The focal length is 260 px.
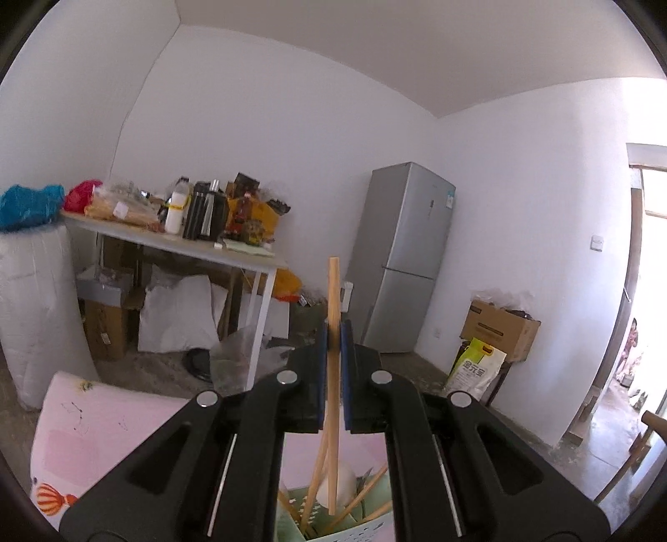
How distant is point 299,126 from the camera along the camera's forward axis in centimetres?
209.1

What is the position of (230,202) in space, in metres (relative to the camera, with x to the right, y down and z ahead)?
(-0.625, -0.374, 1.413)

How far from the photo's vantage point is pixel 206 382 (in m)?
1.108

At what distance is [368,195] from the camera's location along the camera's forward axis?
239.7 cm

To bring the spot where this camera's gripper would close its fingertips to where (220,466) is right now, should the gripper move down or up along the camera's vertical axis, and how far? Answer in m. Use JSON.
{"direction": "down", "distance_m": 0.023}

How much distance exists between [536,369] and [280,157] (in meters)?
2.606

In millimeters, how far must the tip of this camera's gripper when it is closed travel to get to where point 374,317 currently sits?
1950

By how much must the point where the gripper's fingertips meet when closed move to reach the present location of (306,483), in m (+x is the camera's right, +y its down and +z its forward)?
(-0.047, 0.317, 0.170)

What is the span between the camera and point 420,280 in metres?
2.137

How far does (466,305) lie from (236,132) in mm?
2462

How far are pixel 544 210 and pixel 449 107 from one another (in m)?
1.722

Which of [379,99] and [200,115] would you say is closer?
[200,115]

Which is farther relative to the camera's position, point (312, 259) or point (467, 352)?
point (312, 259)

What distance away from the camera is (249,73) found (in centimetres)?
182.8

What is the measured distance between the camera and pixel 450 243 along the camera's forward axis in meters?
2.212

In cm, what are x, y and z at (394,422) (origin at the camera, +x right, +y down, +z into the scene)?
(1.6, 4.3, 6.0)

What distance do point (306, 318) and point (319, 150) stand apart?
1.507 metres

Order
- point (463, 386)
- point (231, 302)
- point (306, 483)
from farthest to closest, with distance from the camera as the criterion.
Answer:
point (231, 302) → point (463, 386) → point (306, 483)

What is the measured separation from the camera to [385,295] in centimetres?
201.6

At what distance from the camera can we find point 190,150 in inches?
70.37

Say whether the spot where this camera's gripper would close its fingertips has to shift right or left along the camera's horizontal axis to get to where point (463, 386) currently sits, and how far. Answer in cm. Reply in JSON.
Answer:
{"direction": "right", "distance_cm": 74.7}

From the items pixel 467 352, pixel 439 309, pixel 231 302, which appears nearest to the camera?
pixel 467 352

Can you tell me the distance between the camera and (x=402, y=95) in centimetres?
240.8

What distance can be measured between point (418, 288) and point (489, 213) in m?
0.907

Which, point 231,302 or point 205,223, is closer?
point 205,223

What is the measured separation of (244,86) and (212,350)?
7.285 feet

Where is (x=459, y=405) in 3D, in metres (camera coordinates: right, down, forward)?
(0.037, 0.042, 0.062)
